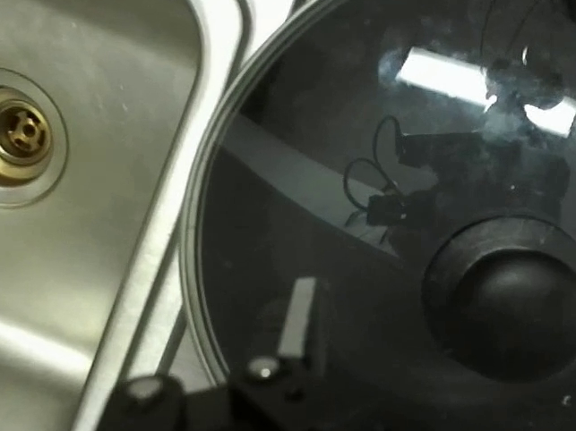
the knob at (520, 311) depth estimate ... 0.196 m.
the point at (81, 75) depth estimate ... 0.578 m.
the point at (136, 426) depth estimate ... 0.105 m.
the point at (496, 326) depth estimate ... 0.199 m.
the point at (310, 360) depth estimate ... 0.126 m.
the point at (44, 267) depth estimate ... 0.627 m.
